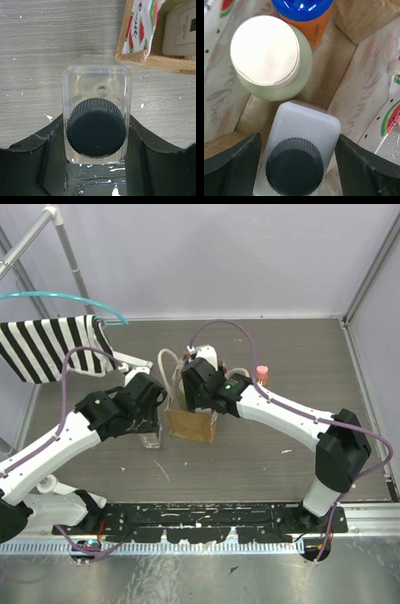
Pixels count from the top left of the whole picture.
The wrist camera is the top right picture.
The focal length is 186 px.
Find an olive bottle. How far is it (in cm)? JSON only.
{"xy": [265, 49], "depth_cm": 12.4}
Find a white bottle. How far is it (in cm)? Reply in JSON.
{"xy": [302, 123], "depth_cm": 12.0}
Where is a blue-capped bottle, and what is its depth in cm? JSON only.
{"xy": [302, 7], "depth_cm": 14.2}
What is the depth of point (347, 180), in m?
0.110
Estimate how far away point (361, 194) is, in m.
0.085
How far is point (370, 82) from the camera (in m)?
0.198
